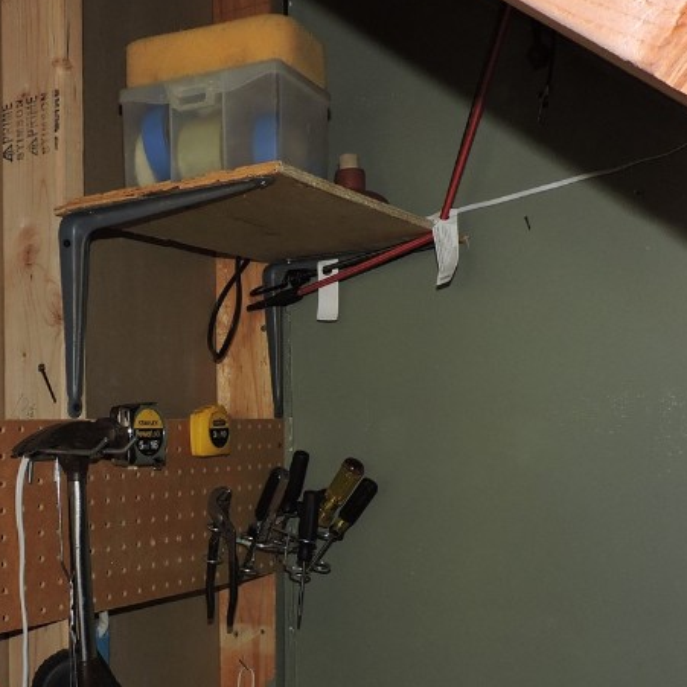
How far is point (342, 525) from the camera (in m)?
1.267
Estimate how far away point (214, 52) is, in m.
1.105
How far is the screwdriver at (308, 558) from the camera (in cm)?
125.4
